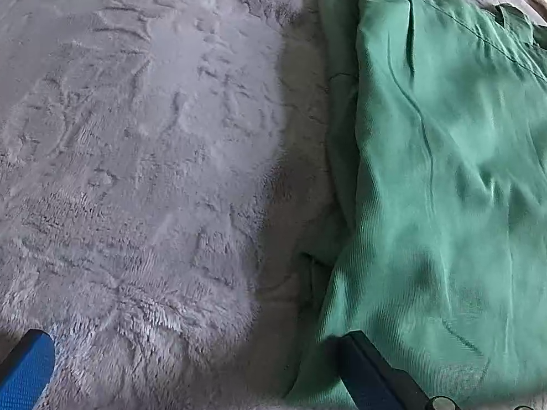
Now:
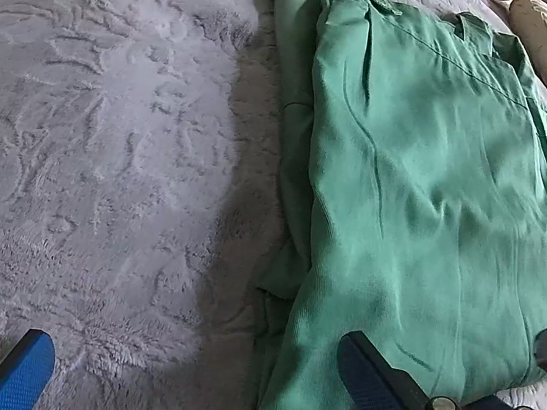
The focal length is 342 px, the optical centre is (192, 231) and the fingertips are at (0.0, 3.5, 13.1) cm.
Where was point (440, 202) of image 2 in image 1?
[489, 179]
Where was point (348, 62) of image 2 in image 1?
[391, 37]
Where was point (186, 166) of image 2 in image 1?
[233, 126]
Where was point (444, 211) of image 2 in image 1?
[494, 189]
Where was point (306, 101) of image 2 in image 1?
[351, 72]
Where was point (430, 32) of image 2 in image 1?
[470, 17]
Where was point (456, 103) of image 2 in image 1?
[500, 86]
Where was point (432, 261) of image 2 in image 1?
[482, 239]
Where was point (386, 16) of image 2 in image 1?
out of view
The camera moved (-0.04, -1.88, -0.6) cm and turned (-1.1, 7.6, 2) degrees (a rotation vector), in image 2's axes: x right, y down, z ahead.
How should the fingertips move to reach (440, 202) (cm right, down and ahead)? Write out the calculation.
Match in image 1: (489, 179)
Lens distortion: too large to triangulate
Estimated depth ≈ 15.8 cm
Right of the camera ≈ 14.2 cm
Down from the camera ≈ -1.6 cm
Offset = (right, down, depth) − fingertips = (14.2, -1.6, 15.8) − (0.0, 3.5, 13.1) = (14.2, -5.1, 2.7) cm
Between the fingers? no
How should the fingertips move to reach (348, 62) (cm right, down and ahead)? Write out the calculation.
Match in image 1: (391, 37)
Lens distortion: too large to triangulate
Estimated depth ≈ 15.3 cm
Right of the camera ≈ 8.3 cm
Down from the camera ≈ -9.1 cm
Offset = (right, down, depth) − fingertips = (8.3, -9.1, 15.3) − (0.0, 3.5, 13.1) = (8.3, -12.6, 2.2) cm
Between the fingers? no
